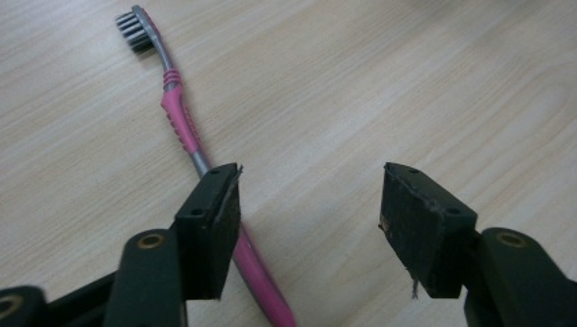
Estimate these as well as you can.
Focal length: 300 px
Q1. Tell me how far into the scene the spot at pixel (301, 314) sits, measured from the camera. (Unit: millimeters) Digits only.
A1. 111

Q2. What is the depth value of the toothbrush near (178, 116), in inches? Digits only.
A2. 5.5

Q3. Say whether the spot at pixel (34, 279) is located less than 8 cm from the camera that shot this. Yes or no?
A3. no

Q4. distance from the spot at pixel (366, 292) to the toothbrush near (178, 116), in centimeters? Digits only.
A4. 11.1

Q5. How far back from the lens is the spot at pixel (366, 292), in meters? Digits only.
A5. 0.114

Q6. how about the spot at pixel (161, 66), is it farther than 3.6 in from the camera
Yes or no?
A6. yes

